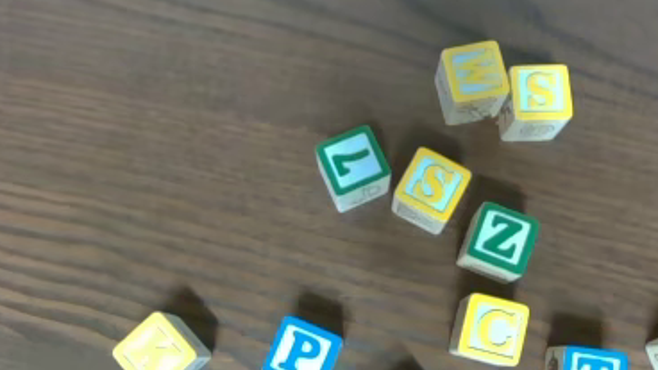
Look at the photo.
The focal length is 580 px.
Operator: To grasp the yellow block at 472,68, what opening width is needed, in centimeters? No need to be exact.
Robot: Measured across, the yellow block at 472,68 comes to 3 cm.
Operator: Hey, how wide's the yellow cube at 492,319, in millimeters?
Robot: The yellow cube at 492,319 is approximately 33 mm in width.
